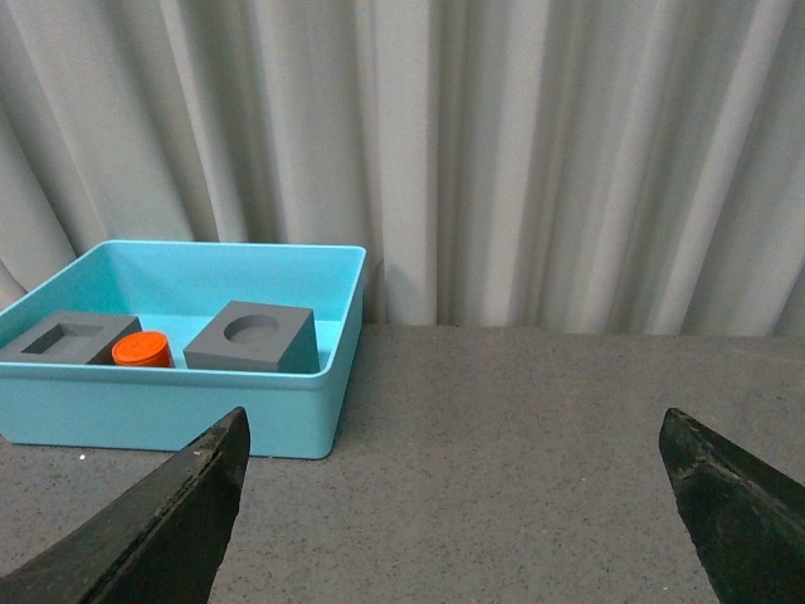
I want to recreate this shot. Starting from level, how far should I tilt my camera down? 30°.
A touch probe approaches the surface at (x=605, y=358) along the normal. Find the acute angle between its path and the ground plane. 90°.
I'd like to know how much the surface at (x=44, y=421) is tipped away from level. 84°.
